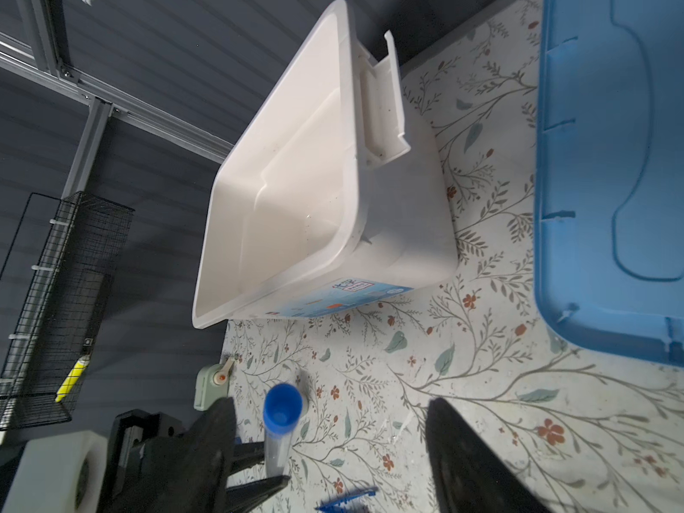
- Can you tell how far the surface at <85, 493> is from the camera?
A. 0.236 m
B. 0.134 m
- B.
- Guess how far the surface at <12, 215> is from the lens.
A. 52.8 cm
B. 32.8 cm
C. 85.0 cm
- A.
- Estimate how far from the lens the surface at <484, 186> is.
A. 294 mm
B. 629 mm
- A.
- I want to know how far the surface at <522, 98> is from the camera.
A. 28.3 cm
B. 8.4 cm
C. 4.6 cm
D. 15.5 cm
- A.
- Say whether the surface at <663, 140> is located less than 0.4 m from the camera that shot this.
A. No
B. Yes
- B.
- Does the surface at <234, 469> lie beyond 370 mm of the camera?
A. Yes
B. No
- B.
